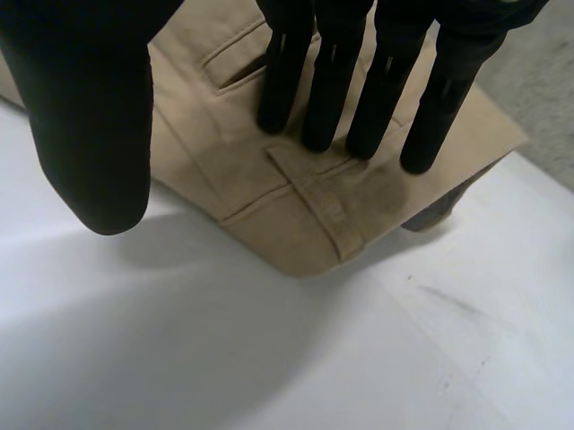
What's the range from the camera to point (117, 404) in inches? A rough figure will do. 4
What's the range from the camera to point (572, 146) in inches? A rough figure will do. 21
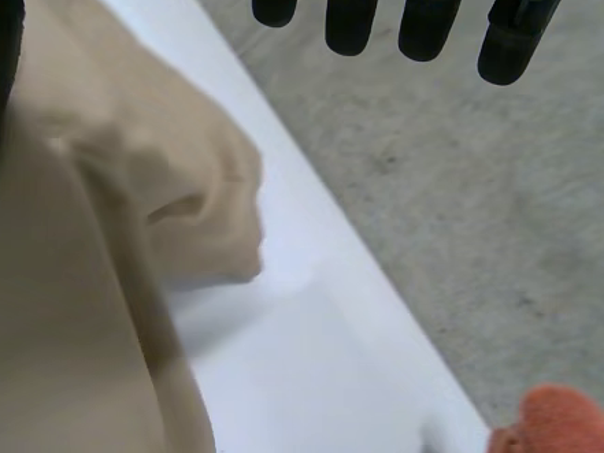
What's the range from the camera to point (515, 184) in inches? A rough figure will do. 22
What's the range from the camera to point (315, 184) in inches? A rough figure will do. 24
